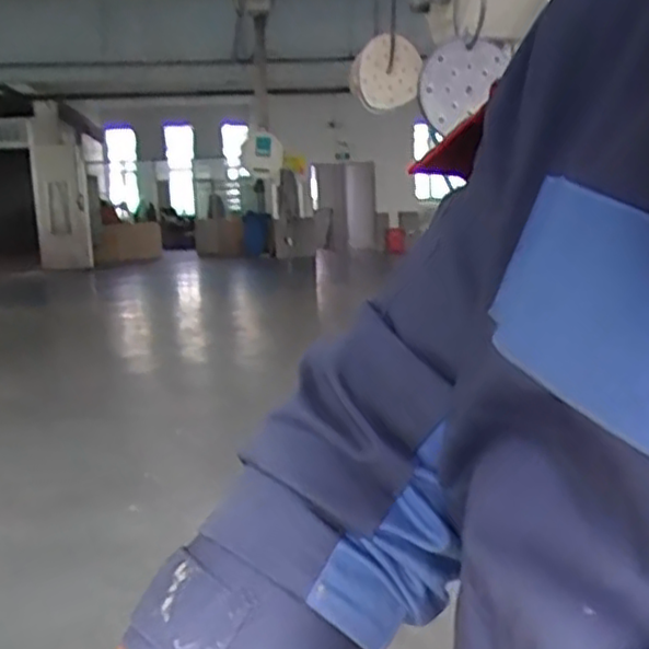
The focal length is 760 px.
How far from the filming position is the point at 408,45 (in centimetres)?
139.6

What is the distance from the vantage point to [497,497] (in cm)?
23.6

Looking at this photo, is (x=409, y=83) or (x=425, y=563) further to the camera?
(x=409, y=83)

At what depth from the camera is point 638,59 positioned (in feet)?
0.698

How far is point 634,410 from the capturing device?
0.191 metres

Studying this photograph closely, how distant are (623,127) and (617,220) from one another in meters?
0.029

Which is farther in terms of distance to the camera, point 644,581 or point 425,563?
point 425,563

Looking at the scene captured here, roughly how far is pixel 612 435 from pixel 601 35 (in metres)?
0.119

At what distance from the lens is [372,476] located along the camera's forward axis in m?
0.290

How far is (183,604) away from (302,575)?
0.047m

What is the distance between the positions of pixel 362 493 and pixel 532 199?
0.125 meters

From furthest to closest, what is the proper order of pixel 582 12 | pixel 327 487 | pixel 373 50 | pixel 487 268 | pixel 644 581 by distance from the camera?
pixel 373 50, pixel 327 487, pixel 487 268, pixel 582 12, pixel 644 581

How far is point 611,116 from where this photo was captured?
21.5cm

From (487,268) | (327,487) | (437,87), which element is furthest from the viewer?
(437,87)

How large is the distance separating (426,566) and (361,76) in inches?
47.57

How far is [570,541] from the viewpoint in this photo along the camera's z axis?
21.9 centimetres

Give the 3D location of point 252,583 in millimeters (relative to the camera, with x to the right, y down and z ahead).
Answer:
(-27, 99, 292)

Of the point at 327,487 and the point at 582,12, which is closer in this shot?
the point at 582,12

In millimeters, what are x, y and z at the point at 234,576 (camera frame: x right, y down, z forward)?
(-34, 97, 295)

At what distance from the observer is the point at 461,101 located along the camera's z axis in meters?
1.035

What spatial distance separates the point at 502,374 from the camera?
0.225 m

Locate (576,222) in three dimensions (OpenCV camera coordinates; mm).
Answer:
(69, -28, 208)

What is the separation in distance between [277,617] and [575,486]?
12.8 centimetres
